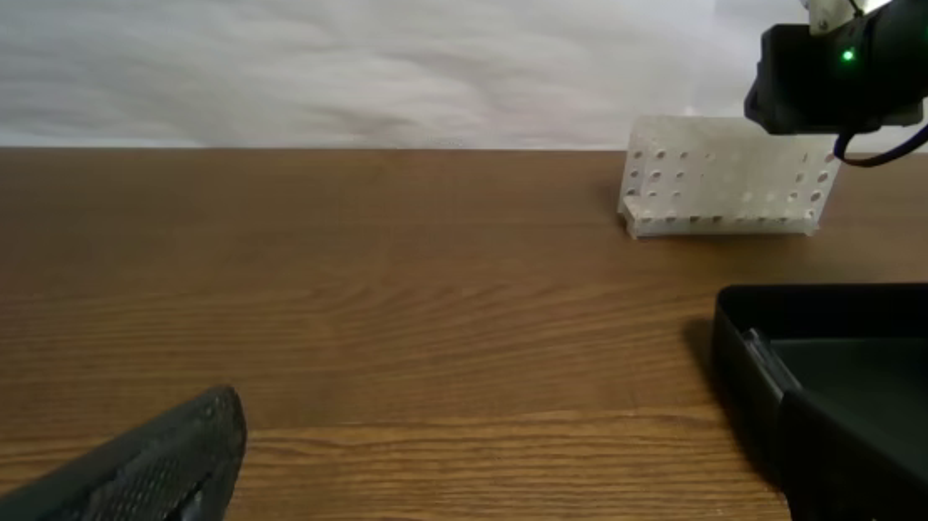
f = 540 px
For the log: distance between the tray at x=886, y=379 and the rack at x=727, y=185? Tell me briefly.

About 191 millimetres apart.

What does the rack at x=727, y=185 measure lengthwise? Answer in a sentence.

I'd guess 187 millimetres.

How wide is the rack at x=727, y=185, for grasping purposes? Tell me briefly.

Approximately 104 millimetres.

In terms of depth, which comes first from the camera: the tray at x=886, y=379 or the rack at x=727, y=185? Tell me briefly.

The tray.

